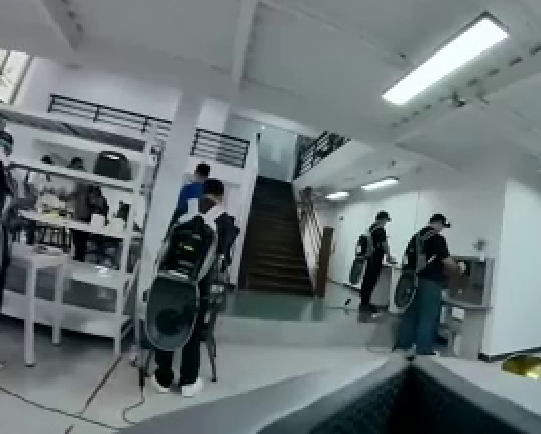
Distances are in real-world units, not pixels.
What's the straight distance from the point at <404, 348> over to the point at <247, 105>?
3.53 m
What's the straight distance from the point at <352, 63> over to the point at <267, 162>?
4.51 m
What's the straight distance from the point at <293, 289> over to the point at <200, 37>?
4.43 m
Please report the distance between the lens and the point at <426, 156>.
3.79 m
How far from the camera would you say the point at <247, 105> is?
3.59 m
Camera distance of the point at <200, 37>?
2.97 m
